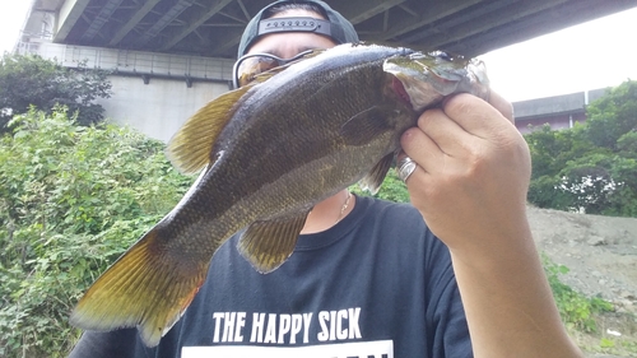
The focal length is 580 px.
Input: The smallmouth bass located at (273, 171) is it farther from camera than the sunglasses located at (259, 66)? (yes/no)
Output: no
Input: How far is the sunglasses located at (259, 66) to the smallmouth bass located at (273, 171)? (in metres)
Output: 0.193 metres
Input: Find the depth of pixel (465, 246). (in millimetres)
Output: 465 millimetres
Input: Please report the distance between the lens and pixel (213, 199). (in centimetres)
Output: 47.9 centimetres
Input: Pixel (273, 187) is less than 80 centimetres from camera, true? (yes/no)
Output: yes
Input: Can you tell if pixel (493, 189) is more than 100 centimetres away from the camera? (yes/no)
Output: no
